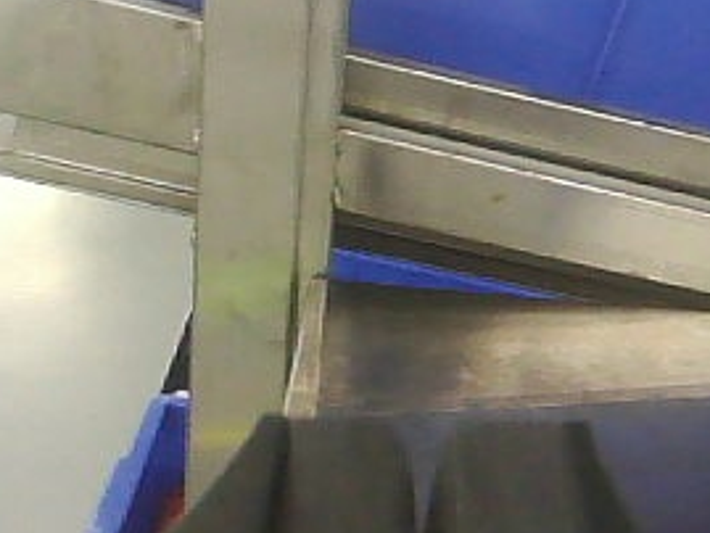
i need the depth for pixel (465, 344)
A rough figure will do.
56 cm.
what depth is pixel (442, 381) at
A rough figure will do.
52 cm.
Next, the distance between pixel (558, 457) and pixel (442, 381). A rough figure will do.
42 cm.
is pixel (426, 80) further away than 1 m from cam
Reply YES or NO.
NO.
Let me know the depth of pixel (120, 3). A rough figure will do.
62 cm.
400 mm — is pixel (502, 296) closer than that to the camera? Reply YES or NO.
NO.
